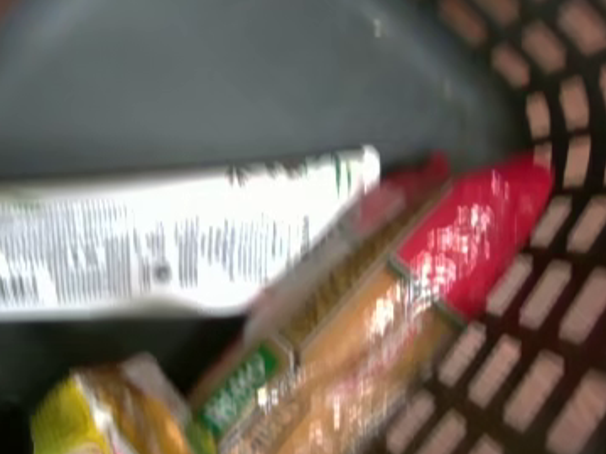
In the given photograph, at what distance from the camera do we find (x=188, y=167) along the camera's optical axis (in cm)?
25.6

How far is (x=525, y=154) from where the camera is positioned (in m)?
0.268

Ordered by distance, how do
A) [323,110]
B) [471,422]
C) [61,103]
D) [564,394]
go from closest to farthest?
[564,394]
[471,422]
[61,103]
[323,110]

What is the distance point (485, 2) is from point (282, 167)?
0.363 feet

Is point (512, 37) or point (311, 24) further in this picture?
point (311, 24)

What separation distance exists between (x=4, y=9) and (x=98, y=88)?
4.6cm

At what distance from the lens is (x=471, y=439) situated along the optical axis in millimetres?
194

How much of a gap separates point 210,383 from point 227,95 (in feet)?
0.429

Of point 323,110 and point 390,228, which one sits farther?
point 323,110

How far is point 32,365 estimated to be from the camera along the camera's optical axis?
0.244m

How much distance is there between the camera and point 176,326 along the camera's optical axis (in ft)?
0.839

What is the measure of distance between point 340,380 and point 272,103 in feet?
0.432

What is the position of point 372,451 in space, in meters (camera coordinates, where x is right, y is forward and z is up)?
(0.030, 0.231, -0.096)

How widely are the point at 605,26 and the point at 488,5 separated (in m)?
0.049

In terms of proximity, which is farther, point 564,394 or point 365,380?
point 365,380

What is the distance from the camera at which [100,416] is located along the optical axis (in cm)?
19.2

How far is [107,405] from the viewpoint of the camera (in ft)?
0.630

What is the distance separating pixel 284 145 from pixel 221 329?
0.304 feet

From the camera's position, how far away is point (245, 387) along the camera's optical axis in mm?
215

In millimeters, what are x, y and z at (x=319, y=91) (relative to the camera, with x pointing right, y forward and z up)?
(8, 267, 65)

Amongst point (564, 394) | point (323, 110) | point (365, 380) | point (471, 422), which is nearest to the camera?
point (564, 394)

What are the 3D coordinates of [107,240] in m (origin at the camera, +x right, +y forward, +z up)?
(-0.076, 0.213, -0.005)

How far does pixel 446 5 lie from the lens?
0.243 meters
